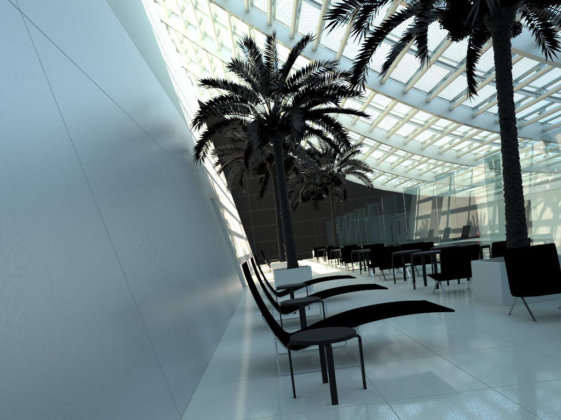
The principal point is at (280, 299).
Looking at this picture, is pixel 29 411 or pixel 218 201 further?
pixel 218 201

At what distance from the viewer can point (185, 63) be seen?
29.6 metres

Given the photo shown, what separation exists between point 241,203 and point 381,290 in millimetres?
27731

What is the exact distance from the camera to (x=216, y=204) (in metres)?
16.7

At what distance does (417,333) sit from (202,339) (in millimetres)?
2651

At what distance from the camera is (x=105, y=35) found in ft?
21.9

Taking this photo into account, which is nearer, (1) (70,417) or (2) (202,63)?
(1) (70,417)

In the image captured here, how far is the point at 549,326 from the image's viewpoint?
543cm

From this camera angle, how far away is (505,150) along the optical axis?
7.33 m

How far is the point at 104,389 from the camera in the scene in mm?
2660

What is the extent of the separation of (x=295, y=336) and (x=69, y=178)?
2.09 metres

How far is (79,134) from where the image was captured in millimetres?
3853

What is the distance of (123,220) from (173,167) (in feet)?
16.4

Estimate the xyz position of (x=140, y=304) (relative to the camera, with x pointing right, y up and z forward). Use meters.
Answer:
(-1.13, -0.05, 3.86)

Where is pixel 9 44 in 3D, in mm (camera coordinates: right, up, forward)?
(-1738, 1634, 3059)

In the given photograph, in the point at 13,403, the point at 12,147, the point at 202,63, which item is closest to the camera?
the point at 13,403

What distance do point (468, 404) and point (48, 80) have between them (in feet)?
12.8

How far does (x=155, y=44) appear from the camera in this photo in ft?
49.0

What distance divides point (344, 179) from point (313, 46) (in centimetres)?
749

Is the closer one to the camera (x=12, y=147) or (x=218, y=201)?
(x=12, y=147)

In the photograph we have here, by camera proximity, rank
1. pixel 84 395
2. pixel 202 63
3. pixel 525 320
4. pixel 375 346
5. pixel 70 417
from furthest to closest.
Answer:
pixel 202 63
pixel 525 320
pixel 375 346
pixel 84 395
pixel 70 417

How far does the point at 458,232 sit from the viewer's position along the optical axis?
1259 cm

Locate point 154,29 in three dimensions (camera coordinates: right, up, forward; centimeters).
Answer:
(-442, 943, 1672)
